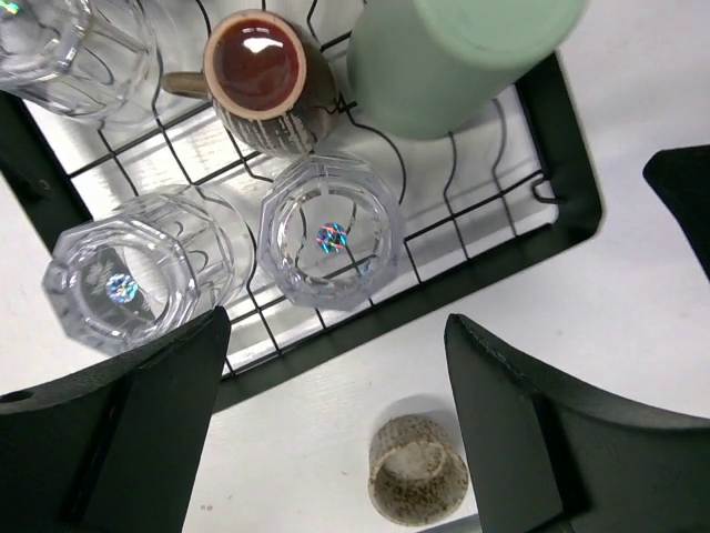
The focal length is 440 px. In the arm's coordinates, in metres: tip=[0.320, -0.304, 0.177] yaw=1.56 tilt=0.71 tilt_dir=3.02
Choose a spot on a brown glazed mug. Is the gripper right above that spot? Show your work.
Brown glazed mug: pixel (267, 80)
Going straight down, the gripper lands at: (331, 289)
Error right in the picture ≈ -0.025 m
Error up in the picture ≈ 0.089 m
Picture right, in the arm's axes = (cos(yaw), sin(yaw)) = (cos(1.56), sin(1.56)) = (0.011, 1.000)
Picture up, in the arm's axes = (-sin(yaw), cos(yaw)) = (-1.000, 0.011)
Move = error right × picture right + error up × picture up = -0.025 × (0.011, 1.000) + 0.089 × (-1.000, 0.011) = (-0.089, -0.024) m
New position = tip + move = (0.320, -0.304) + (-0.089, -0.024) = (0.231, -0.328) m
Distance to move = √((-0.089)² + (-0.024)²) = 0.092 m
Lined up (within 0.02 m)? 0.092 ≥ 0.02, so no
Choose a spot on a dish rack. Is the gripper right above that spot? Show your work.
Dish rack: pixel (499, 194)
Going straight down, the gripper lands at: (331, 289)
Error right in the picture ≈ 0.121 m
Error up in the picture ≈ 0.042 m
Picture right, in the arm's axes = (cos(yaw), sin(yaw)) = (cos(1.56), sin(1.56)) = (0.011, 1.000)
Picture up, in the arm's axes = (-sin(yaw), cos(yaw)) = (-1.000, 0.011)
Move = error right × picture right + error up × picture up = 0.121 × (0.011, 1.000) + 0.042 × (-1.000, 0.011) = (-0.041, 0.121) m
New position = tip + move = (0.320, -0.304) + (-0.041, 0.121) = (0.279, -0.183) m
Distance to move = √((-0.041)² + 0.121²) = 0.128 m
Lined up (within 0.02 m)? 0.128 ≥ 0.02, so no
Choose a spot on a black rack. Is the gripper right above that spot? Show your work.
Black rack: pixel (42, 188)
Going straight down, the gripper lands at: (331, 289)
Error right in the picture ≈ -0.154 m
Error up in the picture ≈ 0.045 m
Picture right, in the arm's axes = (cos(yaw), sin(yaw)) = (cos(1.56), sin(1.56)) = (0.011, 1.000)
Picture up, in the arm's axes = (-sin(yaw), cos(yaw)) = (-1.000, 0.011)
Move = error right × picture right + error up × picture up = -0.154 × (0.011, 1.000) + 0.045 × (-1.000, 0.011) = (-0.047, -0.154) m
New position = tip + move = (0.320, -0.304) + (-0.047, -0.154) = (0.273, -0.458) m
Distance to move = √((-0.047)² + (-0.154)²) = 0.161 m
Lined up (within 0.02 m)? 0.161 ≥ 0.02, so no
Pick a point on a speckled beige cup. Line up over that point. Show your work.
Speckled beige cup: pixel (417, 485)
Going straight down, the gripper lands at: (331, 289)
Error right in the picture ≈ 0.072 m
Error up in the picture ≈ -0.187 m
Picture right, in the arm's axes = (cos(yaw), sin(yaw)) = (cos(1.56), sin(1.56)) = (0.011, 1.000)
Picture up, in the arm's axes = (-sin(yaw), cos(yaw)) = (-1.000, 0.011)
Move = error right × picture right + error up × picture up = 0.072 × (0.011, 1.000) + (-0.187) × (-1.000, 0.011) = (0.188, 0.070) m
New position = tip + move = (0.320, -0.304) + (0.188, 0.070) = (0.508, -0.234) m
Distance to move = √(0.188² + 0.070²) = 0.201 m
Lined up to begin with (within 0.02 m)? 0.201 ≥ 0.02, so no
